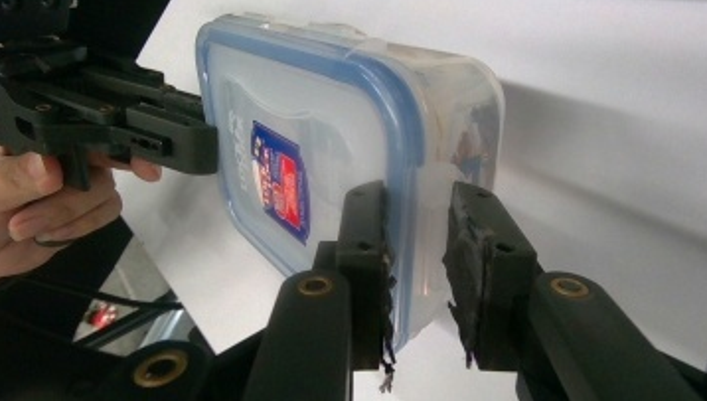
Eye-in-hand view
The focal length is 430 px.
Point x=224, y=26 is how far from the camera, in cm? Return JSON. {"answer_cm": 16.8}
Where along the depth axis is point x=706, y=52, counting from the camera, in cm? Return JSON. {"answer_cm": 14.2}
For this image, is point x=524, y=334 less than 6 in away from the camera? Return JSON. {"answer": true}
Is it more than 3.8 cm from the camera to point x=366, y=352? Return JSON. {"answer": true}
